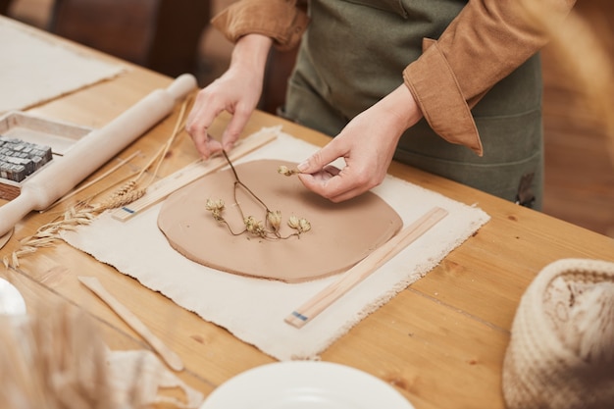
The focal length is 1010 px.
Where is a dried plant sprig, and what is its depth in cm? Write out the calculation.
Position in the image: (97, 208)
Opposite edges: (5, 267), (189, 100)
Span in the image = √((189 - 5)² + (267 - 100)²) = 248 px
True span ≈ 30.5 cm
Depth = focal length × true span / span in the image = 1010 × 30.5 / 248 = 124.2 cm
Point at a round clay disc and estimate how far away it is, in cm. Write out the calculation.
Position in the image: (274, 254)
Opposite edges: (158, 217), (395, 232)
Span in the image = √((395 - 158)² + (232 - 217)²) = 237 px
True span ≈ 28.7 cm
Depth = focal length × true span / span in the image = 1010 × 28.7 / 237 = 122.3 cm
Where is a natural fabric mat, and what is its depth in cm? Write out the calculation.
Position in the image: (278, 297)
Opposite edges: (72, 244), (486, 221)
Span in the image = √((486 - 72)² + (244 - 221)²) = 415 px
True span ≈ 47.0 cm
Depth = focal length × true span / span in the image = 1010 × 47.0 / 415 = 114.4 cm
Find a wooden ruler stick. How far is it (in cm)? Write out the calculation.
Position in the image: (193, 174)
Opposite edges: (113, 217), (278, 128)
Span in the image = √((278 - 113)² + (217 - 128)²) = 187 px
True span ≈ 24.7 cm
Depth = focal length × true span / span in the image = 1010 × 24.7 / 187 = 133.4 cm
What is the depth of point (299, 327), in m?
1.081
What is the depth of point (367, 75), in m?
1.441
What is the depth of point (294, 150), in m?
1.423
